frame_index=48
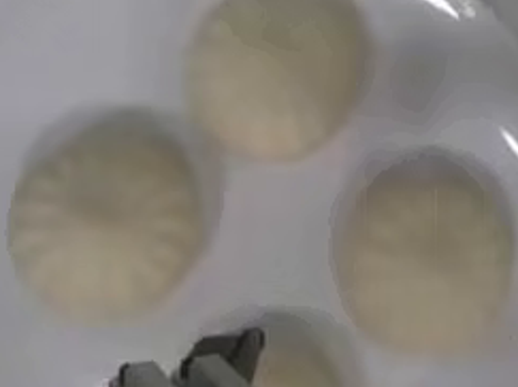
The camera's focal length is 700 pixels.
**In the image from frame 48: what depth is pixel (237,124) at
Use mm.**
315

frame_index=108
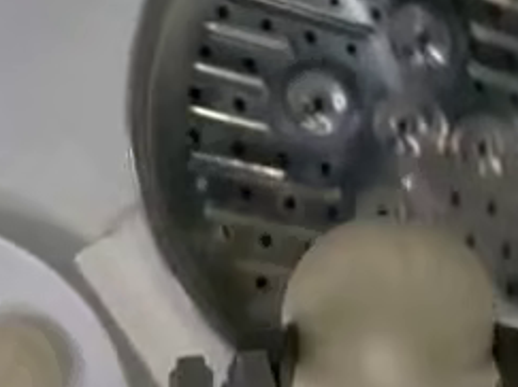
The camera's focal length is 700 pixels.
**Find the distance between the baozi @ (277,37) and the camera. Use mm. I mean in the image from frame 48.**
311

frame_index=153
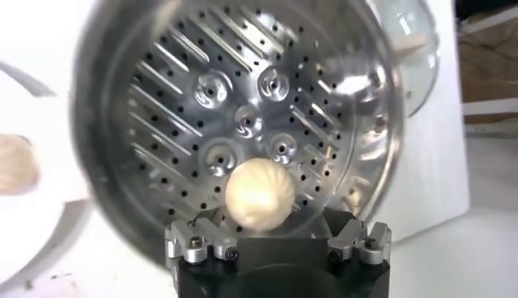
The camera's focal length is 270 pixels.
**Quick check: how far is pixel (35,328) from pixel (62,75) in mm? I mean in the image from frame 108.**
173

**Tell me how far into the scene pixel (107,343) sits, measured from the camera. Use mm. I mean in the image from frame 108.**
493

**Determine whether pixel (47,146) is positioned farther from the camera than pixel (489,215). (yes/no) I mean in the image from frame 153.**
no

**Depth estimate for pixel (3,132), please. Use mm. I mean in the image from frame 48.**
314

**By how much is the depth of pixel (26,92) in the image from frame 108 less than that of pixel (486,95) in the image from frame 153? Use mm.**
1051

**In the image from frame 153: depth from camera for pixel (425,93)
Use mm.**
604

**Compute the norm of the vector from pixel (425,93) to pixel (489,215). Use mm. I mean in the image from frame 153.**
312

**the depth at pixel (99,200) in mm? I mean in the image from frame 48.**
314

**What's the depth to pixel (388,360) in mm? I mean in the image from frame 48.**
307

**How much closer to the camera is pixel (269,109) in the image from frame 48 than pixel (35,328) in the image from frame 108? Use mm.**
182

